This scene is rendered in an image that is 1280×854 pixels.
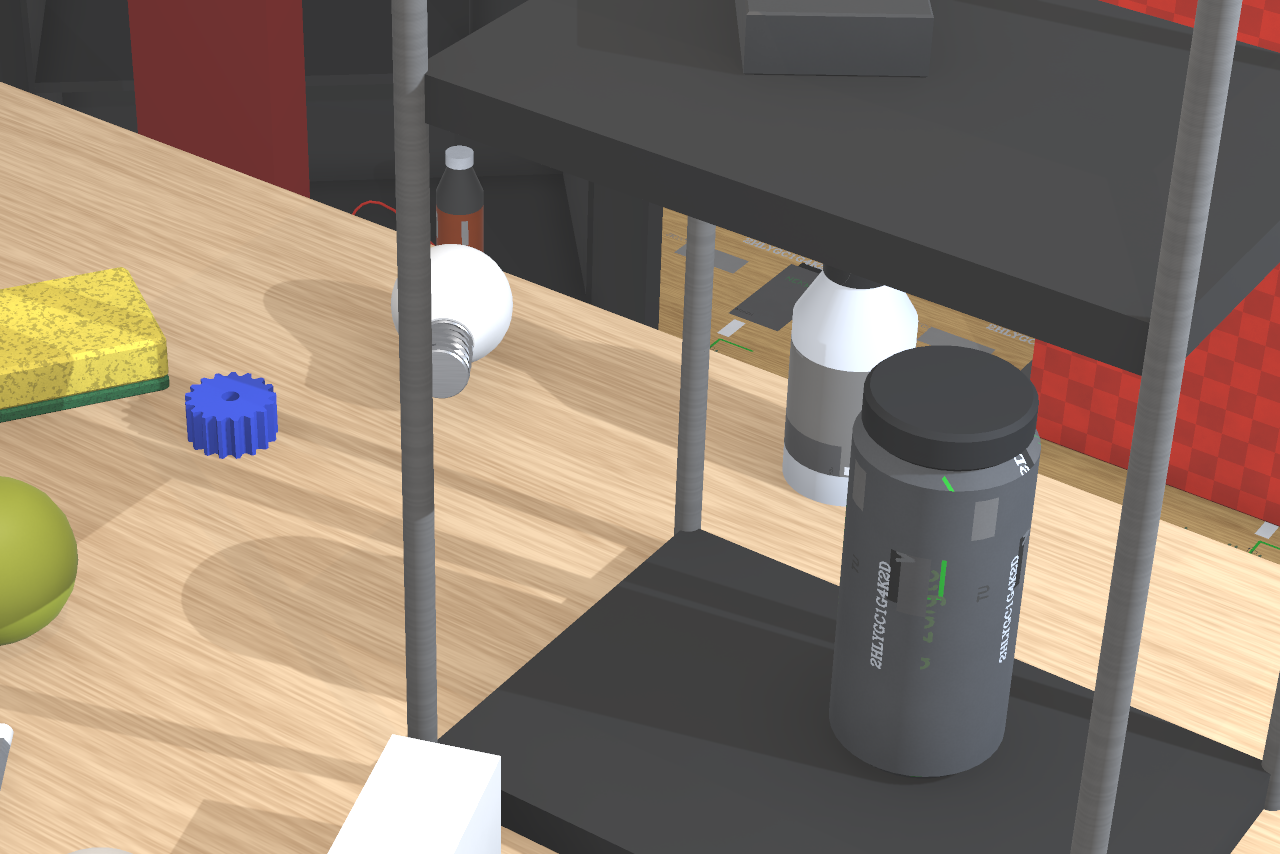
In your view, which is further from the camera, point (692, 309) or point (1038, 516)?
point (1038, 516)

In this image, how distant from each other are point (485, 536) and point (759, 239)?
0.370 meters

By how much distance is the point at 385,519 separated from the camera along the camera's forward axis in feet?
3.888

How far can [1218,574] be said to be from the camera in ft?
3.837

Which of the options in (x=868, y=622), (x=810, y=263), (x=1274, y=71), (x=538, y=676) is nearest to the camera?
(x=1274, y=71)

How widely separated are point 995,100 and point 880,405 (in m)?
0.128

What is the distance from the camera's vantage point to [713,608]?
1.113 m

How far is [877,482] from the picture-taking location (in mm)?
966

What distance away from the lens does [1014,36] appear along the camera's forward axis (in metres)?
0.915

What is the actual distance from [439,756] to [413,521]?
0.084 meters

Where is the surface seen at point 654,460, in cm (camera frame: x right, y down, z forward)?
(0.6, 1.4, 122.7)

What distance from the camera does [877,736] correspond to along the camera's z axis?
1.020 m

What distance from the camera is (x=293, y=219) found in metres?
1.391

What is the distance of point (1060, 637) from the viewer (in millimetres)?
1131

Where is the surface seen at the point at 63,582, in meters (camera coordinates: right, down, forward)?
(-0.221, 0.060, 1.091)

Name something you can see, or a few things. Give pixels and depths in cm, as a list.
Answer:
- gear (231, 415): 121.2 cm

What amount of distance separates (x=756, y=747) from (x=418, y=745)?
0.428 ft
